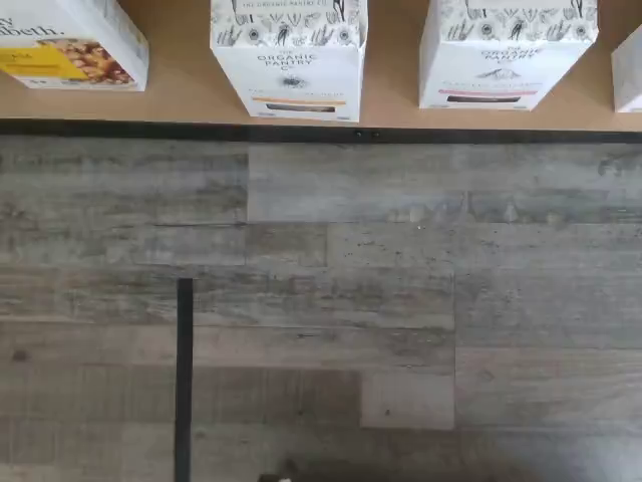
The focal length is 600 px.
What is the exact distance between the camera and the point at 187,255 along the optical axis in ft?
2.369

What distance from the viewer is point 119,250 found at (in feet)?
2.386

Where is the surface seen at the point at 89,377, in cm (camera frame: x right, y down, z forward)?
(-28.2, 14.7, 71.6)

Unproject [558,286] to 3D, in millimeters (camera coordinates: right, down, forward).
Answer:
(261, 39, 694)

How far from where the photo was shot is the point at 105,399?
71.2 cm

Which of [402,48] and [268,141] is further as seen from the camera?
[268,141]

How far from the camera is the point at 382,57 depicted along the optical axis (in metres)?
0.657

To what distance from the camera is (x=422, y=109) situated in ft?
2.132

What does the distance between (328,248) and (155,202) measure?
0.709 feet

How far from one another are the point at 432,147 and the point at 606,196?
0.206m

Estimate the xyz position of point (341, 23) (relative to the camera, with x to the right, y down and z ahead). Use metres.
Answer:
(0.009, -0.176, 0.469)

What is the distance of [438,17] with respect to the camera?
477mm

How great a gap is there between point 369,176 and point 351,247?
0.289 ft

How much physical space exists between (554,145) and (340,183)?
0.253 metres

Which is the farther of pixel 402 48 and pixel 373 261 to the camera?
pixel 373 261

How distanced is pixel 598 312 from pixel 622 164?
0.571 ft

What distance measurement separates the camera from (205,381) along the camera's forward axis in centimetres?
70.8

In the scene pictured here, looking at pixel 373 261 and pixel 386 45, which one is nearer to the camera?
pixel 386 45

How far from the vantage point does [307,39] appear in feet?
1.553

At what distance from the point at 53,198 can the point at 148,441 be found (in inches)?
12.28

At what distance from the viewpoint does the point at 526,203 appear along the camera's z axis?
2.314 feet
